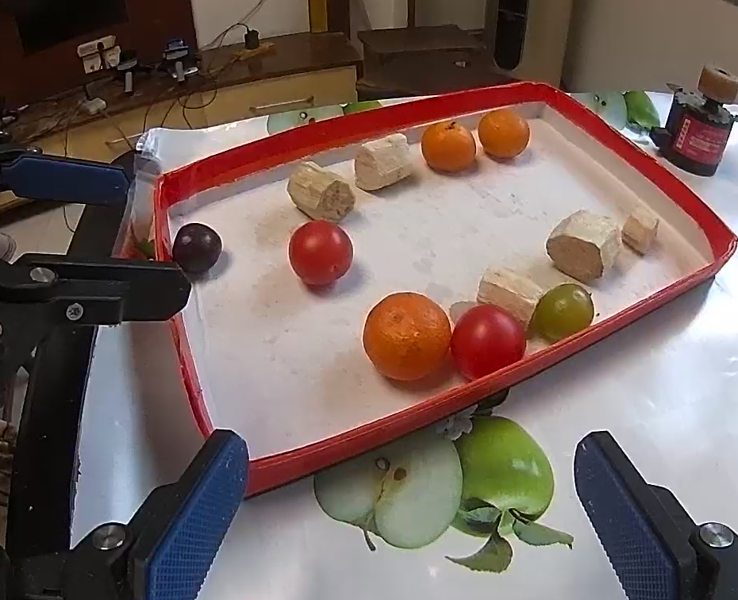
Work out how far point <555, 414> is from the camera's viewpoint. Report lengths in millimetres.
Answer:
195
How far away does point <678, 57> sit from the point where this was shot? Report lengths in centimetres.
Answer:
131.9
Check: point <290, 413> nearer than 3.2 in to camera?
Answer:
no
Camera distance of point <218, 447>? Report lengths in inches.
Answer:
4.1
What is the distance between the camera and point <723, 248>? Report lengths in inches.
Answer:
9.1
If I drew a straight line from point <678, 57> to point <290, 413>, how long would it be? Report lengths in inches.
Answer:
71.8
